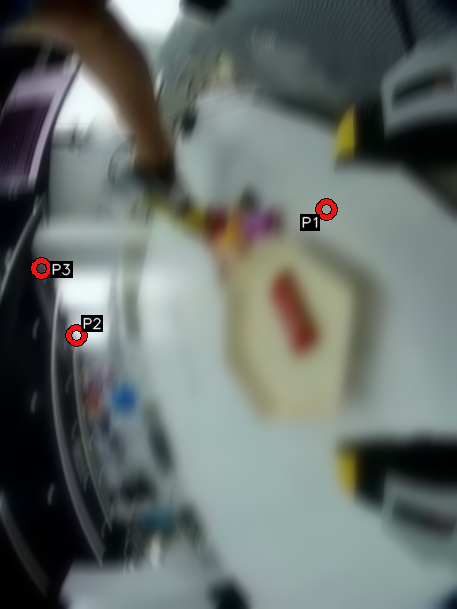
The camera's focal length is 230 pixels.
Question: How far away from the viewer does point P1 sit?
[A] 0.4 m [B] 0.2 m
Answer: [B]

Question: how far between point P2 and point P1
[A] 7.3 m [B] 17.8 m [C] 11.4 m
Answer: [A]

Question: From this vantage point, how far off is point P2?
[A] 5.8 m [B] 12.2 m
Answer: [A]

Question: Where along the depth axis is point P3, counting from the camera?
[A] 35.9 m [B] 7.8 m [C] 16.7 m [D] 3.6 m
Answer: [D]

